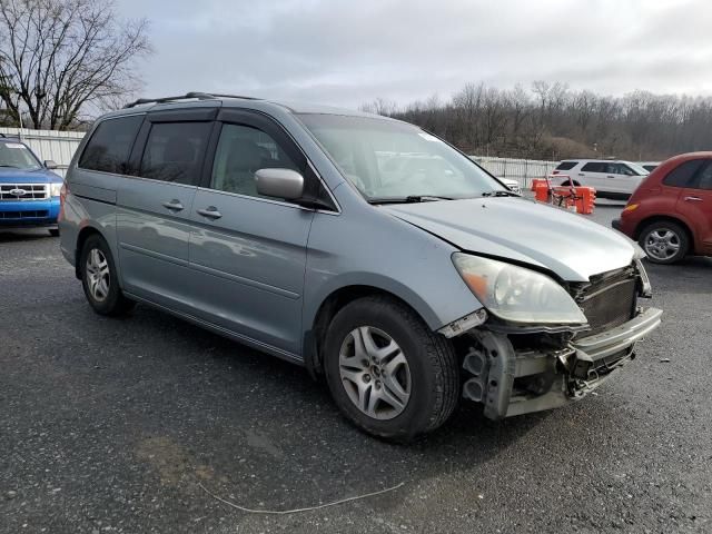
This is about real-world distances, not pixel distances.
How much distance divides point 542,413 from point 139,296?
3.08 metres

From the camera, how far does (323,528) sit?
2.27 m

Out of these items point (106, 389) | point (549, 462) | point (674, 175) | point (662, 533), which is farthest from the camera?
point (674, 175)

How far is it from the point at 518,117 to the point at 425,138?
3159 inches

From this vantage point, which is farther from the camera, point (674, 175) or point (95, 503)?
point (674, 175)

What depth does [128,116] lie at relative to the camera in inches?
187

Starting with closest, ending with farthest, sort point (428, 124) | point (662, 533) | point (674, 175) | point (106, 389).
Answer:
point (662, 533)
point (106, 389)
point (674, 175)
point (428, 124)

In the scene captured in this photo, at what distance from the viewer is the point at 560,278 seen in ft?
8.79

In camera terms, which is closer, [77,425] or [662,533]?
[662,533]

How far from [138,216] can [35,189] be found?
6415 millimetres

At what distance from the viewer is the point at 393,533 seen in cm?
226

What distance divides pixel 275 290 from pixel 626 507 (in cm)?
205

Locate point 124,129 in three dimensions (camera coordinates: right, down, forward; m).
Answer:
(-1.94, -1.15, 4.73)

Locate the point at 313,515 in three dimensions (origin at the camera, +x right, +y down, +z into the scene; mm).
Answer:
(-178, 1034, 2348)

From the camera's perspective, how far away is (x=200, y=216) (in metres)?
3.70

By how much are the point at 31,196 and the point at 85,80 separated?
80.8 ft

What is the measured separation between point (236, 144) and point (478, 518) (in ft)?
8.60

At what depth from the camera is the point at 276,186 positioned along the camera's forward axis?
3.07 meters

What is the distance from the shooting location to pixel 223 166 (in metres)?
3.71

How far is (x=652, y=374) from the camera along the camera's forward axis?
401 centimetres

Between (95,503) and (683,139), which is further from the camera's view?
(683,139)

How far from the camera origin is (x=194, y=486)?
2525 mm

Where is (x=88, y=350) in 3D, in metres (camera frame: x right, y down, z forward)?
(-1.99, 0.63, 4.20)
